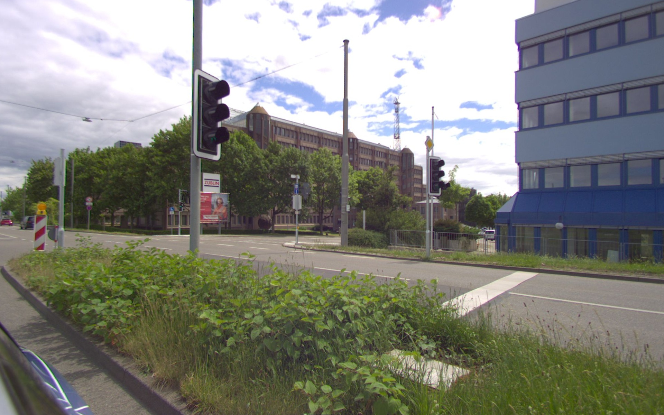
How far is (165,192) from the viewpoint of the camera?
43.2 meters

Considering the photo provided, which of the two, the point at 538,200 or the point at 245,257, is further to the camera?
the point at 538,200

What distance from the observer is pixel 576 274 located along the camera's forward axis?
8630mm

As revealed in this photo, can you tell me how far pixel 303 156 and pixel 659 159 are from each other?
31.1 meters

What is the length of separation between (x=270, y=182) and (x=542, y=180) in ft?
97.1

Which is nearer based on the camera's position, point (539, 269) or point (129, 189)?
point (539, 269)

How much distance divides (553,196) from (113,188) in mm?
46698

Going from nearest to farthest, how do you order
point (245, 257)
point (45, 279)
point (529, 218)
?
1. point (45, 279)
2. point (245, 257)
3. point (529, 218)

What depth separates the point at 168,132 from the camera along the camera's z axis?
47.5 m

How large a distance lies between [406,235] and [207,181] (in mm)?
24016

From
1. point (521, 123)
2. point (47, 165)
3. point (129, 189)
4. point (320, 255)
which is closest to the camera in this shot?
point (320, 255)

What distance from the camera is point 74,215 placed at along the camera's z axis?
188ft

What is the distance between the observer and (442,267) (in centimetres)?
1020

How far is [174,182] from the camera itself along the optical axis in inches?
1648

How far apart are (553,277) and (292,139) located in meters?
72.3

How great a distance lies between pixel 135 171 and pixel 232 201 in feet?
44.6

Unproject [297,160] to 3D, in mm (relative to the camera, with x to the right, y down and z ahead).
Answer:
(-3572, -5318, 41550)

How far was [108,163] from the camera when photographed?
153 feet

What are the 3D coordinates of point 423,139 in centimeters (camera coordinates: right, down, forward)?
(352, -236, 1252)

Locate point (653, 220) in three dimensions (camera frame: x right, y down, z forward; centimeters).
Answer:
(1527, 66, 1611)

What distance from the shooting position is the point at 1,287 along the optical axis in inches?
276

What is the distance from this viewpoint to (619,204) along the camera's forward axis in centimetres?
1730
